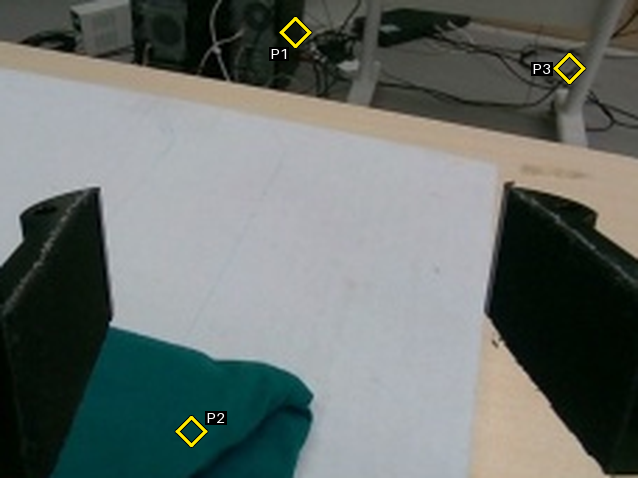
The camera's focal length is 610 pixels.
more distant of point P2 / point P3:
point P3
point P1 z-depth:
191.7 centimetres
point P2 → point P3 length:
228.3 centimetres
